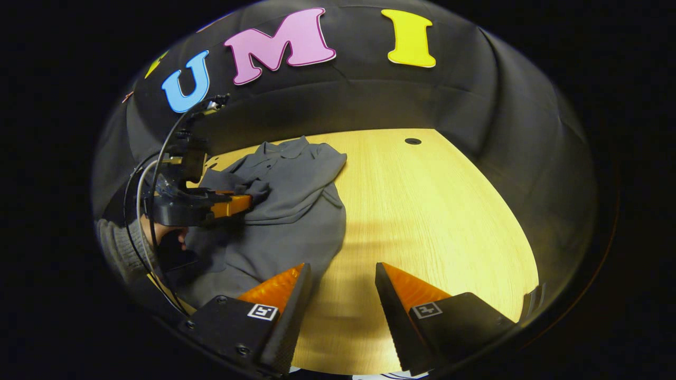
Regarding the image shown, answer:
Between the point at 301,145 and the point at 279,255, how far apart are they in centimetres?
43.9

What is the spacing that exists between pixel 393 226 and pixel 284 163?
388 millimetres

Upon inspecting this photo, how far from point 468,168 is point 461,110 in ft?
1.227

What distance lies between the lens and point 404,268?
0.199 meters

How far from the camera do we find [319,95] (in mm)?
483

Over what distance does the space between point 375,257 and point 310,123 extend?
1.878 feet

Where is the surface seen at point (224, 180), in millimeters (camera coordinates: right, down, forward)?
(-337, -45, 416)

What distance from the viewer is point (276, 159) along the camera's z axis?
530 millimetres

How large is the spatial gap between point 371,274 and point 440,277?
98 mm

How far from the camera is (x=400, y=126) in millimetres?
594

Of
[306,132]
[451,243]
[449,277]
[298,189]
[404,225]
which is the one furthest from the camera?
[306,132]

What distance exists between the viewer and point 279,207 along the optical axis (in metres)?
0.306

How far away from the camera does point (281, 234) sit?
0.283 metres

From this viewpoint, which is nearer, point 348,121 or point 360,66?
point 360,66

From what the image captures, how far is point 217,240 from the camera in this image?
0.282 m

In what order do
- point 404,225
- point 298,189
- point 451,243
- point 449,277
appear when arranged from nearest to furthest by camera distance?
1. point 449,277
2. point 451,243
3. point 404,225
4. point 298,189

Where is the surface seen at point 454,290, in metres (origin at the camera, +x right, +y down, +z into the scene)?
(0.154, 0.144, 0.150)

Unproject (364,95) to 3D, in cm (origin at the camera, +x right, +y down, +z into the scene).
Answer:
(8.7, -38.2, 48.5)

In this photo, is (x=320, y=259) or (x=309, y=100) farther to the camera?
(x=309, y=100)

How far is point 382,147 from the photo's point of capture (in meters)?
0.488

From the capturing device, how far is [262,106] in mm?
500

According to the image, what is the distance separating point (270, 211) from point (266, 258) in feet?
0.342

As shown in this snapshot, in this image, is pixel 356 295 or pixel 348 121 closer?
pixel 356 295
